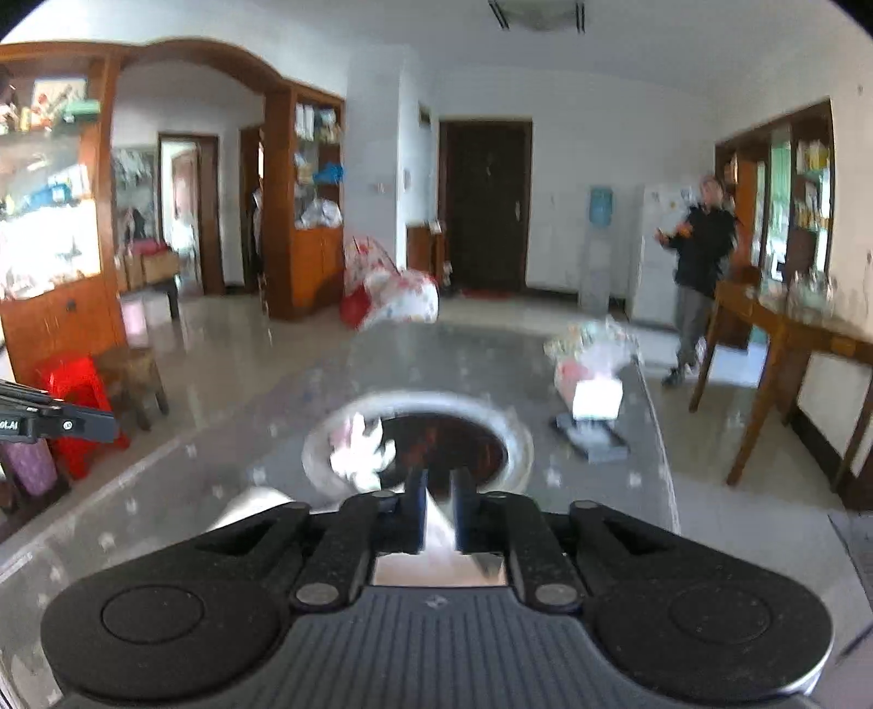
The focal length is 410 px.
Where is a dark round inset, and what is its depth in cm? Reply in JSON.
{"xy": [437, 444], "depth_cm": 57.3}
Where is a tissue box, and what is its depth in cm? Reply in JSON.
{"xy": [595, 397], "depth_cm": 62.0}
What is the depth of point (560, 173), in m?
3.776
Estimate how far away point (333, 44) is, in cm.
275.7
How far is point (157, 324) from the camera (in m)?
3.371
